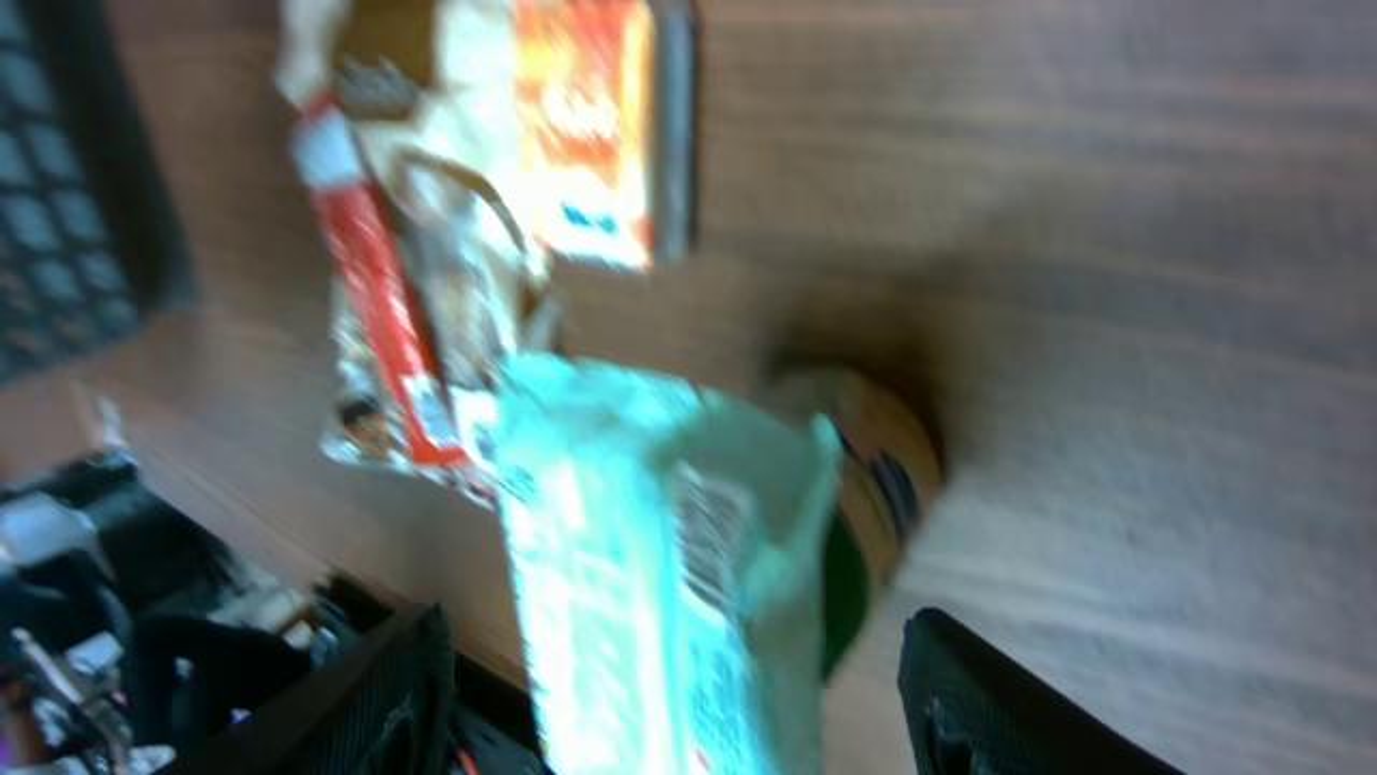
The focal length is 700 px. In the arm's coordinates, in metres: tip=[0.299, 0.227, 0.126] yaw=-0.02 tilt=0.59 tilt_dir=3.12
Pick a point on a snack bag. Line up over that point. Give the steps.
Snack bag: at (668, 496)
Going straight down, the gripper lands at: (795, 516)
Gap right in the image ~ -0.020 m
Gap up in the image ~ 0.002 m
Image right, in the arm's axes = (cos(yaw), sin(yaw)) = (cos(-0.02), sin(-0.02)) = (1.000, -0.020)
Image up, in the arm's axes = (-sin(yaw), cos(yaw)) = (0.020, 1.000)
Move = gap right * image right + gap up * image up = -0.020 * (1.000, -0.020) + 0.002 * (0.020, 1.000) = (-0.020, 0.002) m
New position = tip + move = (0.299, 0.227) + (-0.020, 0.002) = (0.279, 0.229) m
Distance to move = sqrt((-0.020)**2 + 0.002**2) = 0.02010 m
Already lined up (within 0.02 m)? 0.02010 >= 0.02, so no
